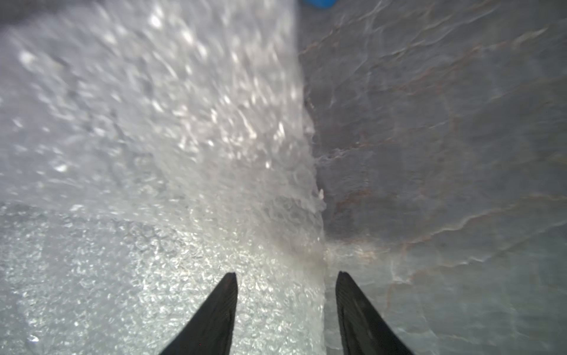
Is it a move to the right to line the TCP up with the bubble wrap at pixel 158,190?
no
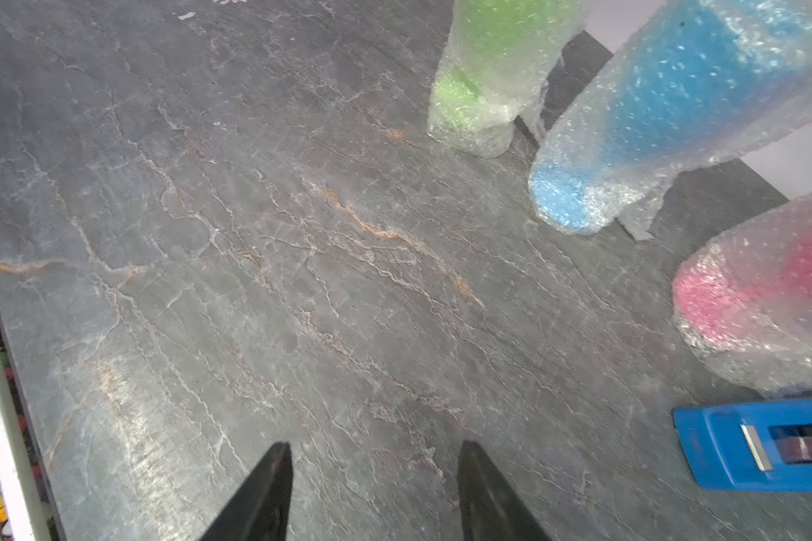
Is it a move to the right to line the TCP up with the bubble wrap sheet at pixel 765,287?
yes
